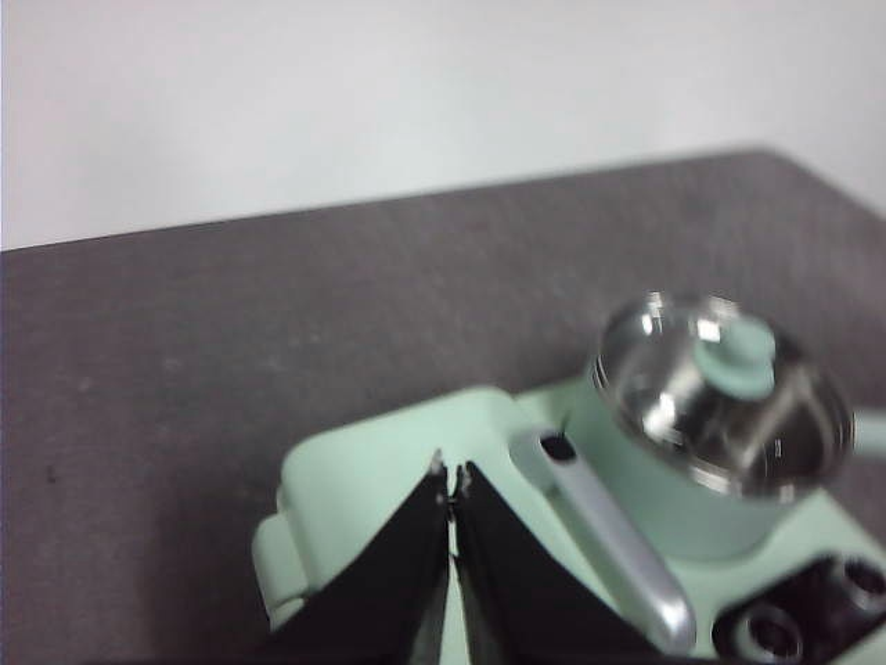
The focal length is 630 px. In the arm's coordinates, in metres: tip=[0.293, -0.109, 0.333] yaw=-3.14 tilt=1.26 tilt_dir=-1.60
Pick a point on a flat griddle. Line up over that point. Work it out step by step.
Flat griddle: at (402, 477)
Where the gripper would land: below the image
Offset right in the image ≈ -0.014 m
Offset up in the image ≈ 0.163 m
Image right, in the arm's axes = (cos(yaw), sin(yaw)) = (cos(-3.14), sin(-3.14)) = (-1.000, -0.002)
Image up, in the arm's axes = (-sin(yaw), cos(yaw)) = (0.002, -1.000)
Move = offset right × image right + offset up × image up = -0.014 × (-1.000, -0.002) + 0.163 × (0.002, -1.000) = (0.014, -0.163) m
New position = tip + move = (0.293, -0.109) + (0.014, -0.163) = (0.307, -0.272) m
Distance to move = √(0.014² + (-0.163)²) = 0.164 m
Lined up before the move (within 0.02 m)? 0.164 ≥ 0.02, so no
